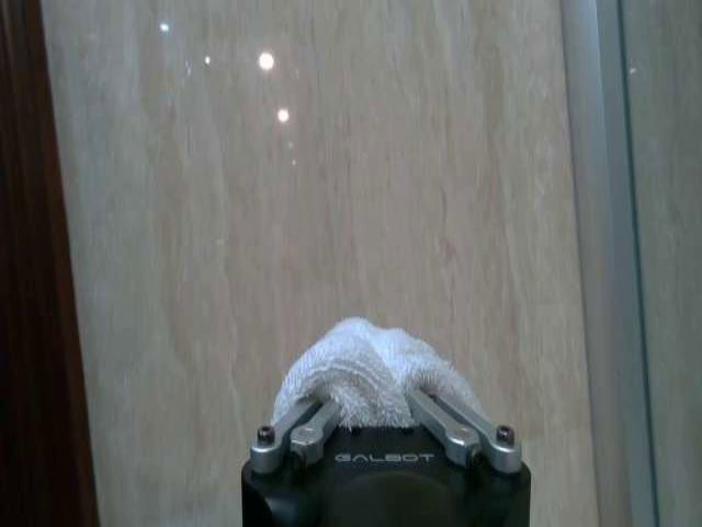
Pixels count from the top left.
Prompt: Is it the terry fabric at (363, 380) or the point at (115, 315) that's farther from the camera?
Response: point at (115, 315)

Prompt: Work out how far the point at (291, 331) is from the camera's viewpoint. I need it in inches.
Response: 13.4

Prompt: what depth is the point at (643, 92) at
I need it in inches.
Response: 14.6

Prompt: depth from camera for the point at (100, 181)
I need it in inches.
Response: 12.7

Prompt: Estimate the true distance between the point at (643, 92) and the terry fabric at (363, 380). I need it in inches.
Response: 15.9

Prompt: Work out how far the point at (500, 401) is from the camera's viewpoint. I need it in inches.
Response: 14.2

Prompt: The point at (106, 426) is how far from the camera? I need it in inches.
Response: 12.8

Prompt: Need depth of the point at (162, 447) from the camera. I need it in inches.
Response: 13.0

